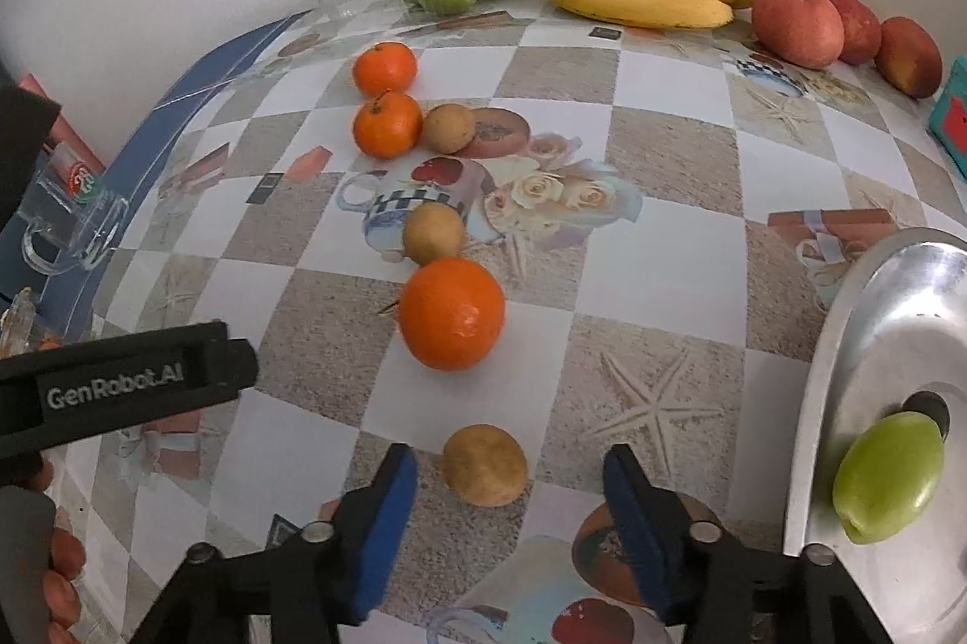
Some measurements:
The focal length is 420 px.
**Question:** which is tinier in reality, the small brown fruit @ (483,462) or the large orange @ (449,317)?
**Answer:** The small brown fruit.

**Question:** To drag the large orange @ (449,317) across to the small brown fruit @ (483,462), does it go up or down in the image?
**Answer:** Down.

